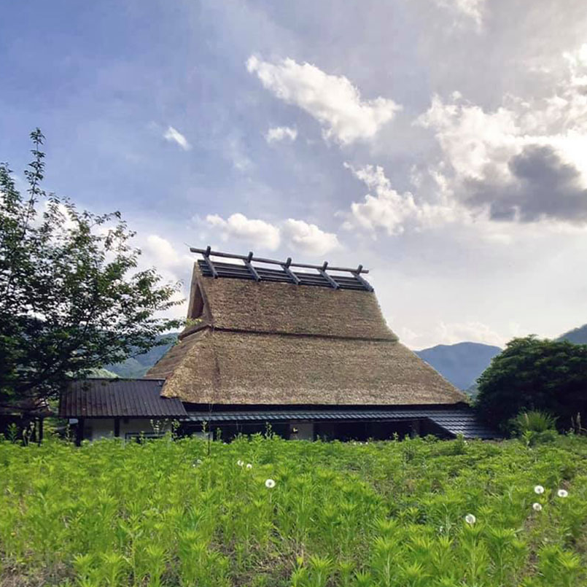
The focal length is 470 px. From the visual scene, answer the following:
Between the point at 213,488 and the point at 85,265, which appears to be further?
the point at 85,265

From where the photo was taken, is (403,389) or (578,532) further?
(403,389)

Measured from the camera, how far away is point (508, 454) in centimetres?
826

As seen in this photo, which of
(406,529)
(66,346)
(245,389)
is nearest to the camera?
(406,529)

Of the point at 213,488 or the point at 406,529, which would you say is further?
the point at 213,488

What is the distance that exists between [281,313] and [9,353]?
1331cm

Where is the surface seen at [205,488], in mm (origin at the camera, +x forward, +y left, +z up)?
(5029, 928, -2079)

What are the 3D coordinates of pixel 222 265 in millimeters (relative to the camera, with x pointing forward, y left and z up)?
(25922, 3936, 1544)

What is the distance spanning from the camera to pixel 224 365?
769 inches

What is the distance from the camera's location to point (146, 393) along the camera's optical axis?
1724cm

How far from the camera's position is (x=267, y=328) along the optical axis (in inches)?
916

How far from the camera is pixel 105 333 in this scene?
16.0 meters

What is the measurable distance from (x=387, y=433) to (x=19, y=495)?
1847 centimetres

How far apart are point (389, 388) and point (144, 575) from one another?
19.1 m

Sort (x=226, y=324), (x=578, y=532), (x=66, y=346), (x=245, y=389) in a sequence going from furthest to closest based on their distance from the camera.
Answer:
(x=226, y=324), (x=245, y=389), (x=66, y=346), (x=578, y=532)

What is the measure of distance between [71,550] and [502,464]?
598 centimetres

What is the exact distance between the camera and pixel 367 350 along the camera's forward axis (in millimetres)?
24141

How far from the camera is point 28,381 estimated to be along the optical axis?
14.6 metres

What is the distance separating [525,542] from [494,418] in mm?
20531

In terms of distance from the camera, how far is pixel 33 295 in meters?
14.7

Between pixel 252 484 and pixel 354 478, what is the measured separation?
51.9 inches

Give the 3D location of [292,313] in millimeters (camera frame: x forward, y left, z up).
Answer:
(24757, 71, -1098)

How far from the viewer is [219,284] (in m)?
24.4
